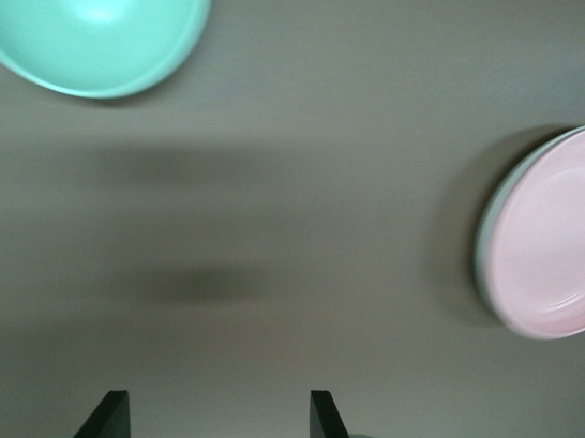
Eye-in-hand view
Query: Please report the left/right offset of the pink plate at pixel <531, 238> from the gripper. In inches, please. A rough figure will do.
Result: right by 11
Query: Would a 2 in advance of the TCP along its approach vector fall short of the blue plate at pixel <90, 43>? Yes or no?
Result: Yes
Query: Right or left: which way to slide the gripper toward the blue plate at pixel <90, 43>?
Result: left
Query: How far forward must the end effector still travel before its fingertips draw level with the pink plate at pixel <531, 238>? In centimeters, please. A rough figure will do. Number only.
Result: 23
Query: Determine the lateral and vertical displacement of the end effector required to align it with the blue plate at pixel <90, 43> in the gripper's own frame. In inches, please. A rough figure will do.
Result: left by 4 and up by 7
